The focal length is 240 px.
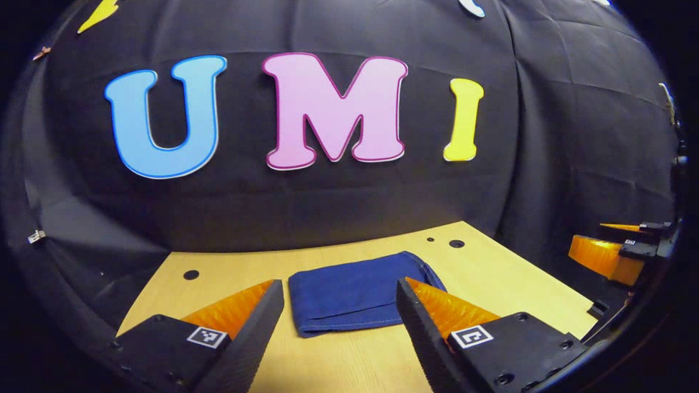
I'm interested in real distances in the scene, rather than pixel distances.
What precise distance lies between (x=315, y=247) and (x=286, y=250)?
0.323 feet

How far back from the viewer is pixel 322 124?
50.5 cm

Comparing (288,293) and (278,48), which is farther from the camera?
(288,293)

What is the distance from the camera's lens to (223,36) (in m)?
0.34

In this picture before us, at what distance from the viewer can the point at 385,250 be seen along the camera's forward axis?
2.362ft

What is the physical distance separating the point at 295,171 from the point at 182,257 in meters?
0.55

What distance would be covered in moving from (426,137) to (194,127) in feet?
1.99

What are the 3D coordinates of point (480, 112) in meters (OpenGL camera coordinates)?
(0.450, 0.311, -0.644)

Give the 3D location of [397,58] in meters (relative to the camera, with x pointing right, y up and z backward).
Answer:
(0.129, 0.406, -0.495)

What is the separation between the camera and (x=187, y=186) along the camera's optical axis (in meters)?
0.47

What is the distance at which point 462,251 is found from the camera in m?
0.69

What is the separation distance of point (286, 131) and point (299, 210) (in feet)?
0.80

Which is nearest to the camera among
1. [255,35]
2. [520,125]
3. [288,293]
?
[255,35]

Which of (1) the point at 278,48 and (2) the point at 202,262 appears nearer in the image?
(1) the point at 278,48

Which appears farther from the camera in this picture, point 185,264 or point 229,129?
point 185,264

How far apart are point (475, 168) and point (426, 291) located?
761 millimetres

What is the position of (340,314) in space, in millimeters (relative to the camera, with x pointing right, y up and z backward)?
(-18, -299, -454)

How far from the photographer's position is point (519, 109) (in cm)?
70.2

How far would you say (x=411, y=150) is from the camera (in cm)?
61.8

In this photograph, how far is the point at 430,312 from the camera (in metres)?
0.10

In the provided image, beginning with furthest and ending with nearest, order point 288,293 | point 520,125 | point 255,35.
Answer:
point 520,125, point 288,293, point 255,35

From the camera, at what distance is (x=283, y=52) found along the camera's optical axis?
40.9 centimetres

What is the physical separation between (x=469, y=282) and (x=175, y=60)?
3.244 feet
